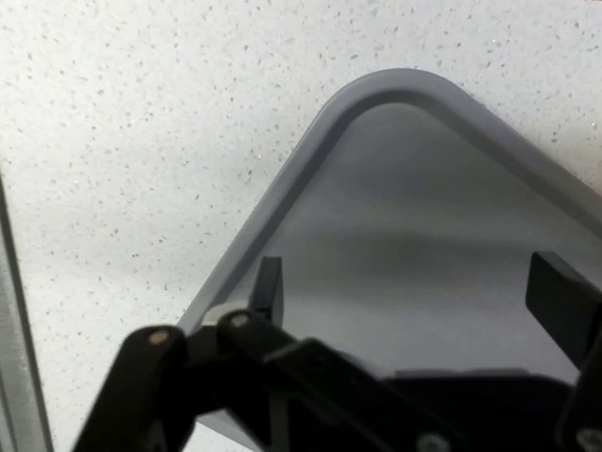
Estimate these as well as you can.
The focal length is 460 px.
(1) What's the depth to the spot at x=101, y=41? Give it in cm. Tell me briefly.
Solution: Looking through the camera, the spot at x=101, y=41 is about 27.8 cm away.
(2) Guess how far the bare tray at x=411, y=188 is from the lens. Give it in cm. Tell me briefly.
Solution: In camera coordinates, the bare tray at x=411, y=188 has a depth of 29.6 cm.
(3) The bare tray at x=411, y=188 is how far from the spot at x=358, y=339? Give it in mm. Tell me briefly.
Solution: The distance from the spot at x=358, y=339 to the bare tray at x=411, y=188 is 123 mm.
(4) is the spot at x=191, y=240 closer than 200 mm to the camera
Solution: nope
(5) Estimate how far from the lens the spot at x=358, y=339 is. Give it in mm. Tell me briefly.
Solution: In camera coordinates, the spot at x=358, y=339 has a depth of 344 mm.
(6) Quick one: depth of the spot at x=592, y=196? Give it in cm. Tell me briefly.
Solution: The spot at x=592, y=196 lies at roughly 28.8 cm from the camera.
